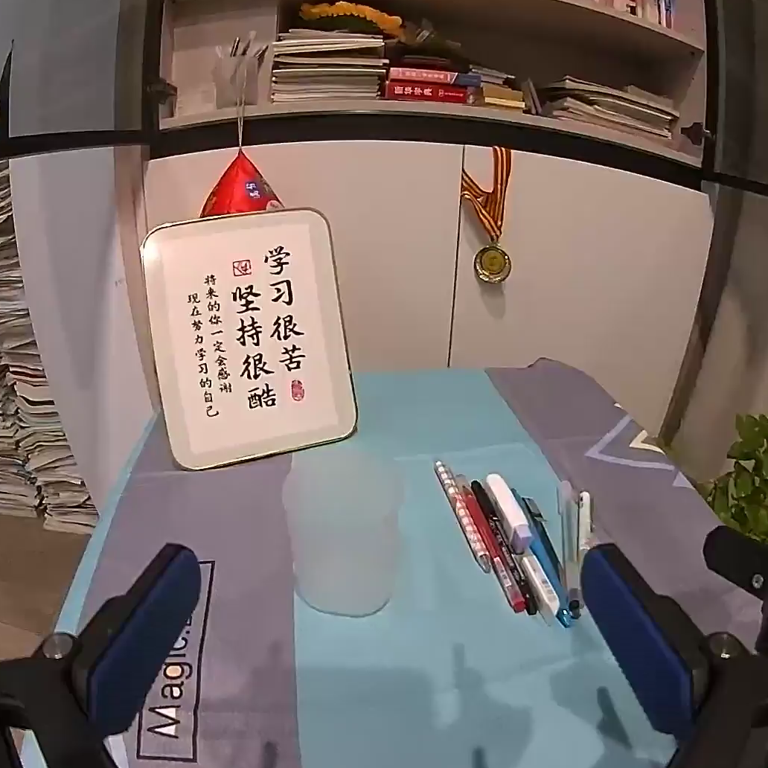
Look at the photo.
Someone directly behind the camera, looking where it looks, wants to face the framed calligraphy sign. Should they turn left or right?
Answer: left
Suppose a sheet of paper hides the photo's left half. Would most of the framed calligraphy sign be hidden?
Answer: yes
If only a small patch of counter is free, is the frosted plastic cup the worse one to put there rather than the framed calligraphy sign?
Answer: no
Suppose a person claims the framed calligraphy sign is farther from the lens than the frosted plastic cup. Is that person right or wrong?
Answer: right
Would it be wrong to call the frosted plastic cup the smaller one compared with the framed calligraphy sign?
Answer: no
